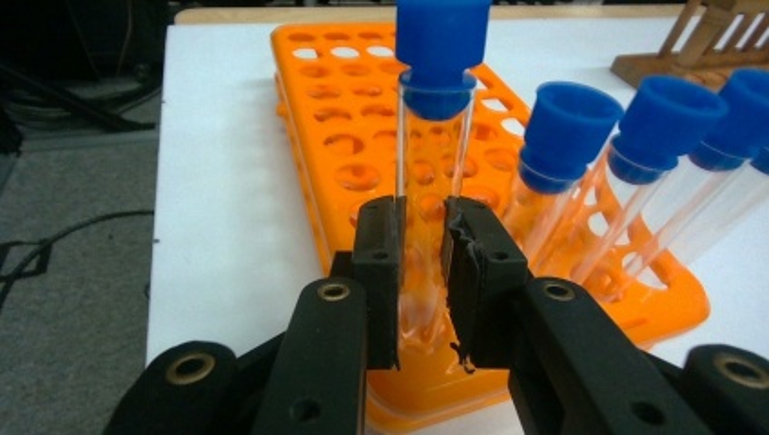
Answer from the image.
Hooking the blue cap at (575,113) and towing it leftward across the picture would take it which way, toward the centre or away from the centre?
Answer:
toward the centre
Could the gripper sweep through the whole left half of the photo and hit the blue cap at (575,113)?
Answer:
no
